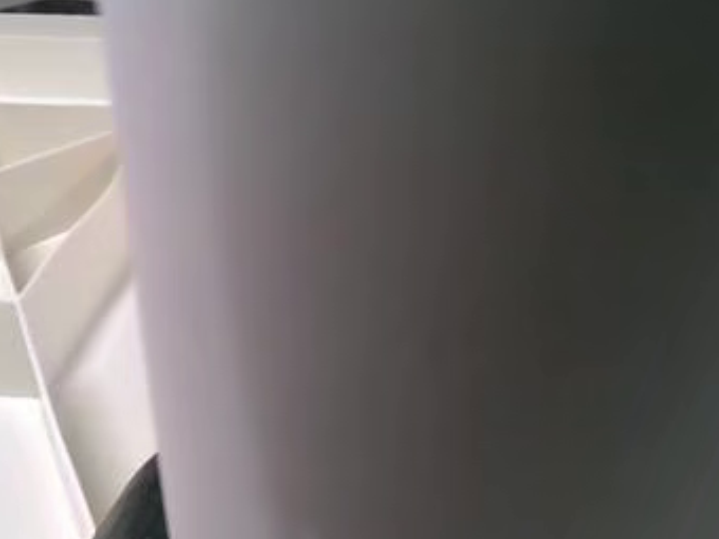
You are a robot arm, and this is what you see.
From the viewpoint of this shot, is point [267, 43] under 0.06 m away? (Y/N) Y
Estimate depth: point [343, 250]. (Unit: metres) 0.045 m
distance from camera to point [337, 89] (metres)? 0.043 m
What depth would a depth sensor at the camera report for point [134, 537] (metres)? 0.068 m
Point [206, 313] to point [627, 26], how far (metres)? 0.028 m
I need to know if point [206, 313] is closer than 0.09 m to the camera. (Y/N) Y
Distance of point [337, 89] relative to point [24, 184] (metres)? 0.300 m
